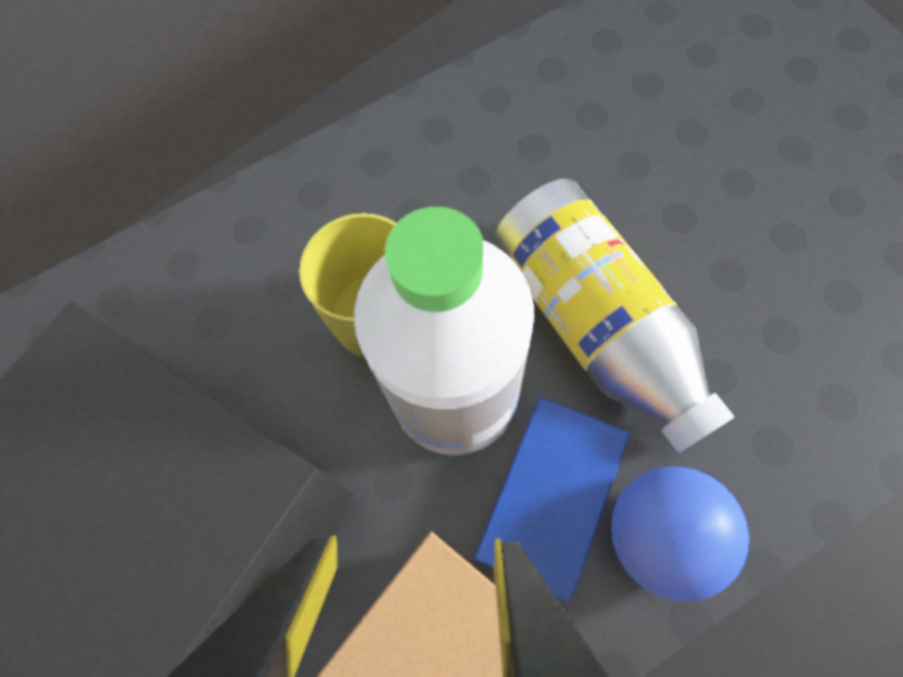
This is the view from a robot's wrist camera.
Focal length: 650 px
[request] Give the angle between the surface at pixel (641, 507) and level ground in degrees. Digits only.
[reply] 50
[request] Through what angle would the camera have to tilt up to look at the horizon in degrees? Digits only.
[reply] 69
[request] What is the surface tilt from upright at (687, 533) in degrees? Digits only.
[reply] 80
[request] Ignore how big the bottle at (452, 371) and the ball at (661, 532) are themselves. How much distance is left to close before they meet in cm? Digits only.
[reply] 6
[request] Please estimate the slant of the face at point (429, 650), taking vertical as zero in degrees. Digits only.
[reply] 90
